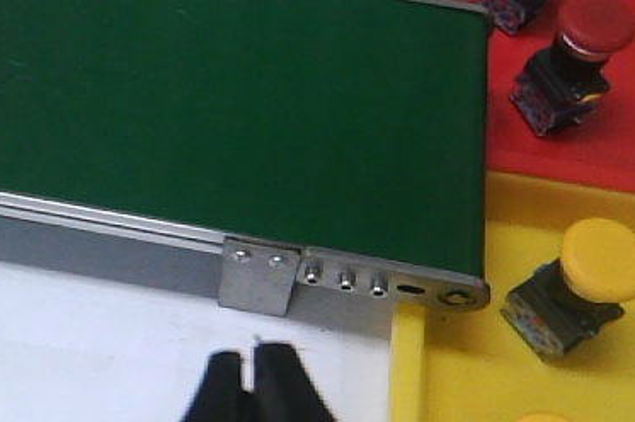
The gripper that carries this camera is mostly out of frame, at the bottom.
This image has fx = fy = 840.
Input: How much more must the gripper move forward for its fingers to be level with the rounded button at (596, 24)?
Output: 31.9 centimetres ahead.
